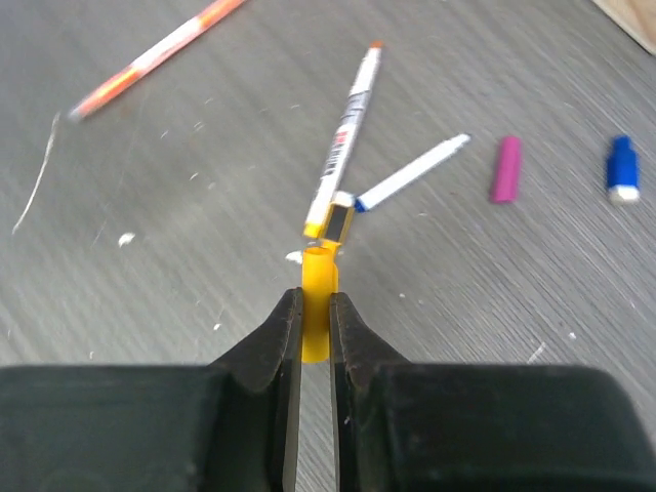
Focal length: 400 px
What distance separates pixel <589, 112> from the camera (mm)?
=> 255 millimetres
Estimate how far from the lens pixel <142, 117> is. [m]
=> 0.259 metres
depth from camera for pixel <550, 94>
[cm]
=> 25.7 centimetres
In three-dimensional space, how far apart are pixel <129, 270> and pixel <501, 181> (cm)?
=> 23.2 centimetres
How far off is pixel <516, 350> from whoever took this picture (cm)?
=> 23.7 centimetres
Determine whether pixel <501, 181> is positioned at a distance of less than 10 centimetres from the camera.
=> no
